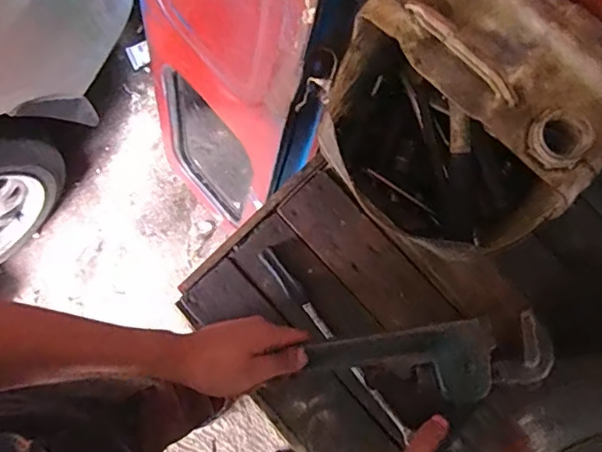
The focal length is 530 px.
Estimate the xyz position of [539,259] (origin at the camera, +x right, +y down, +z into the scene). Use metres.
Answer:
(0.412, 0.057, 0.903)

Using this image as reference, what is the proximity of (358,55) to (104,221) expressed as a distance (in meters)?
1.17

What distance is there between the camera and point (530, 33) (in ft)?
1.67

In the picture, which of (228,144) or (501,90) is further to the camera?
(228,144)

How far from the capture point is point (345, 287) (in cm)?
79.0

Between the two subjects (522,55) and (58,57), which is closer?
(522,55)

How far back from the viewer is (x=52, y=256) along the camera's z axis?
5.135 ft

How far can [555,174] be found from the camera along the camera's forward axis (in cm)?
50.5

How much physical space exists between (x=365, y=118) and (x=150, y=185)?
3.236 ft

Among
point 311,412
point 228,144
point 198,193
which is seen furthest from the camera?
point 228,144

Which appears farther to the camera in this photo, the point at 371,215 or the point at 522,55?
the point at 371,215

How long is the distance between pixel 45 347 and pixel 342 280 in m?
0.44

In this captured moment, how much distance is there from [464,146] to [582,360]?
0.960 ft

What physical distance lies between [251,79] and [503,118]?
1.219ft

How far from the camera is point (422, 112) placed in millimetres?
735

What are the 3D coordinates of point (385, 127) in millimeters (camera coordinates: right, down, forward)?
(121, -141, 752)

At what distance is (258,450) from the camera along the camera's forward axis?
1382 millimetres

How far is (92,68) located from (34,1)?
25.4 centimetres

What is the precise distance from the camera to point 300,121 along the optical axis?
81.2 cm

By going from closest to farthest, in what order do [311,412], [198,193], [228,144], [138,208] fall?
1. [311,412]
2. [198,193]
3. [138,208]
4. [228,144]

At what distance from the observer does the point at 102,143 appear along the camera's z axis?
5.164ft

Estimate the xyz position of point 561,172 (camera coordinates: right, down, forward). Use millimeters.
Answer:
(254, -52, 504)

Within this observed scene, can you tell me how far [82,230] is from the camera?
1.58m
